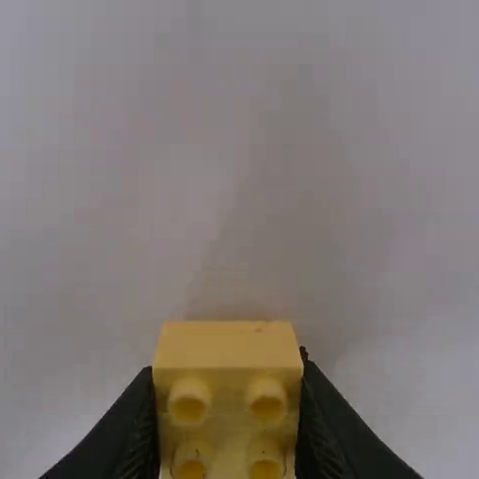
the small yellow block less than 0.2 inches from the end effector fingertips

no

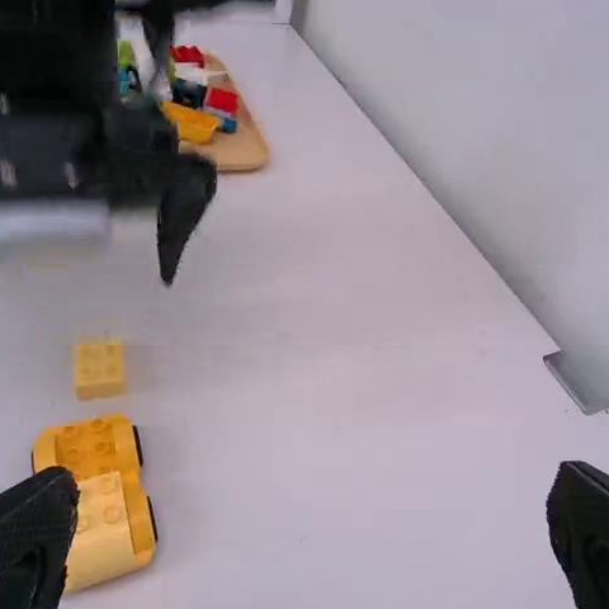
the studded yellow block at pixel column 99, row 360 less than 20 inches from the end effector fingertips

yes

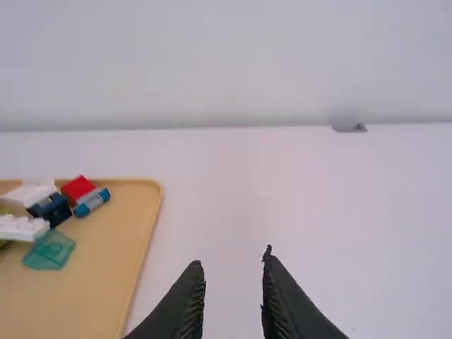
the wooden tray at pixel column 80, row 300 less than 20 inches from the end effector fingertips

yes

